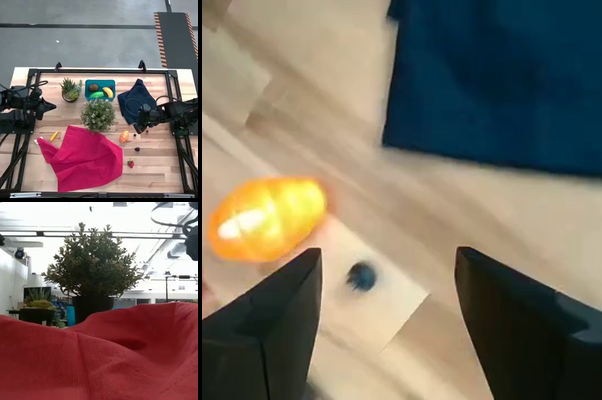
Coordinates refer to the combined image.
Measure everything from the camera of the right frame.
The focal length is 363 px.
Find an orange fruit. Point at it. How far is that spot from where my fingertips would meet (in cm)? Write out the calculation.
Where the fingertips would meet: at (394, 262), depth ~ 10.9 cm
Orange fruit: at (265, 218), depth ~ 18.0 cm
Ahead = object depth - fingertip depth = 18.0 - 10.9 = 7.1 cm
Right of the fingertips ~ -5.7 cm
Down from the fingertips ~ -1.0 cm
Straight-line distance = sqrt(ahead**2 + right**2 + down**2) = sqrt(7.1**2 + (-5.7)**2 + (-1.0)**2) = 9.2 cm
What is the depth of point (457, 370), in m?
0.187
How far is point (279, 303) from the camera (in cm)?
7.0
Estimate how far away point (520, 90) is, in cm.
16.7
